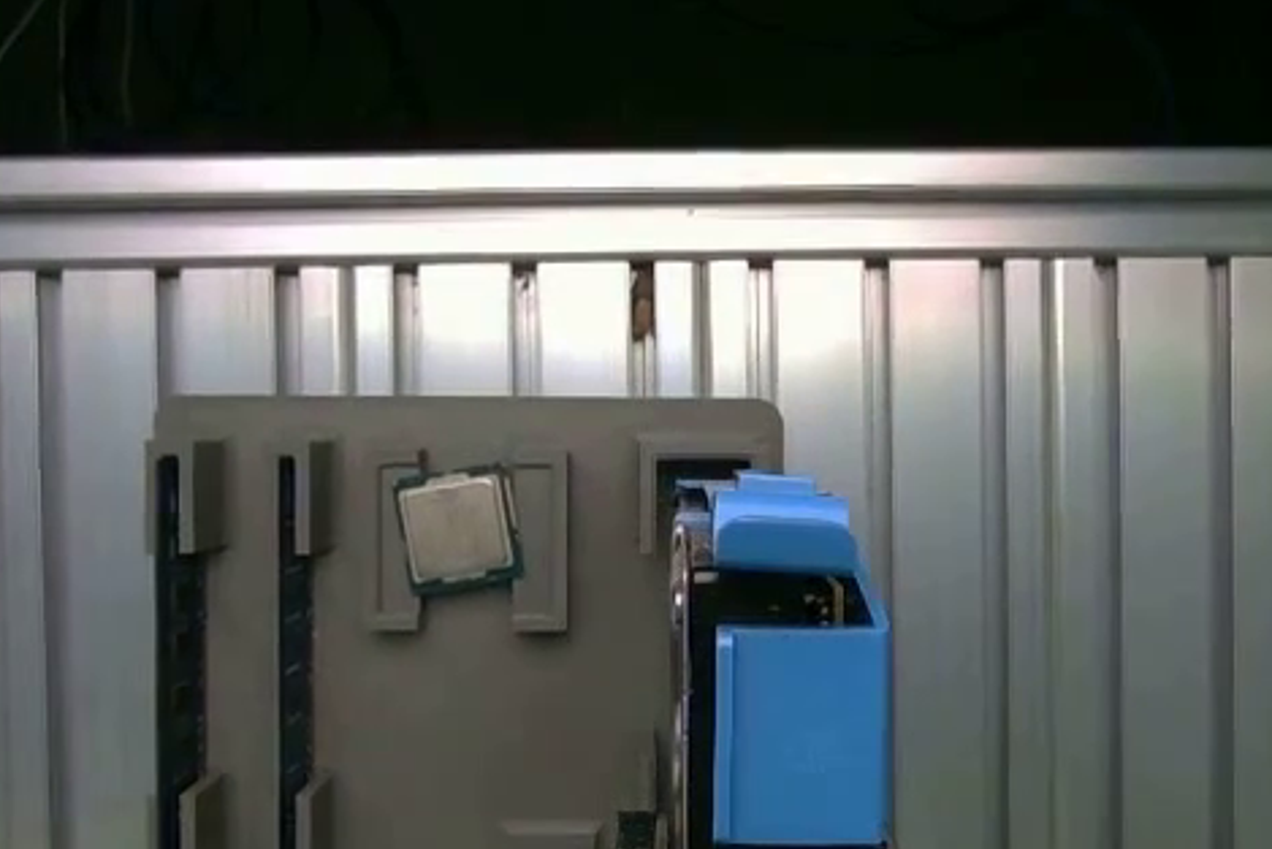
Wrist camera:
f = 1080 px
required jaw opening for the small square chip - 3.5 cm
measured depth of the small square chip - 34.2 cm
